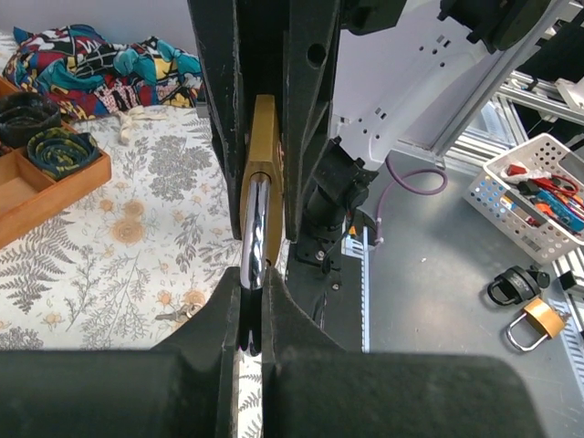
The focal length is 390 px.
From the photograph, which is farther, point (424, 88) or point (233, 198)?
point (424, 88)

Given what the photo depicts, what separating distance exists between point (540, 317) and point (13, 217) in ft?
2.54

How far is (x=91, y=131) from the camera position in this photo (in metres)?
0.64

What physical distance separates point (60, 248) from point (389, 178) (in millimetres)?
596

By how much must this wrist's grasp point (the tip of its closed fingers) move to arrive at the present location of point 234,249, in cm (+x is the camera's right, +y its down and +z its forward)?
(-7.1, 2.5, 42.9)

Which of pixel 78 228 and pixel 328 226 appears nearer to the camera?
pixel 78 228

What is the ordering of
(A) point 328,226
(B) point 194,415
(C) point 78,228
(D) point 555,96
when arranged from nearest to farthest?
(B) point 194,415, (C) point 78,228, (A) point 328,226, (D) point 555,96

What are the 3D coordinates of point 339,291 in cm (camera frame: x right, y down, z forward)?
(6.9, 10.7, 58.4)

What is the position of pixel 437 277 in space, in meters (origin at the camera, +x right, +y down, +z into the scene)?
(0.238, 0.097, 0.665)

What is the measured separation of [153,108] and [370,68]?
43.4 centimetres

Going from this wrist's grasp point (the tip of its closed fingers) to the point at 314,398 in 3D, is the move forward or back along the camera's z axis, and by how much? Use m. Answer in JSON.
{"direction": "back", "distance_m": 0.116}

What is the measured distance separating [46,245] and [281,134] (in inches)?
17.52

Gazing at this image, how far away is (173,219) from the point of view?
576 millimetres

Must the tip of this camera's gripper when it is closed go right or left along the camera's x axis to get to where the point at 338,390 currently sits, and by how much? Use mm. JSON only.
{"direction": "right", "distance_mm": 19}

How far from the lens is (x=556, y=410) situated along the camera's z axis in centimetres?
57.5

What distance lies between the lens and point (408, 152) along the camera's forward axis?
0.87 m

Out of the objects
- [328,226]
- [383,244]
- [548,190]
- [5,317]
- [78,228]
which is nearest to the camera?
[5,317]

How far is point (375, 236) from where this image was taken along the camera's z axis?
0.68 meters

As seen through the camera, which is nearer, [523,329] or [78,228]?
[78,228]

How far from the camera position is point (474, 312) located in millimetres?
642

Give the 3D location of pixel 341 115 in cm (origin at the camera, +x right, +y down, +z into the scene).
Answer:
(10.8, -22.9, 88.2)

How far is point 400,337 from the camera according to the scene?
22.41 inches

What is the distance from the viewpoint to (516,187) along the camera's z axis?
0.88 m

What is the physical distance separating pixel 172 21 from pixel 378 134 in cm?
50.5

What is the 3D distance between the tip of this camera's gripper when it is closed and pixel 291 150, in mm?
59

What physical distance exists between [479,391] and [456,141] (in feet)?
3.34

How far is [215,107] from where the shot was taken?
175 mm
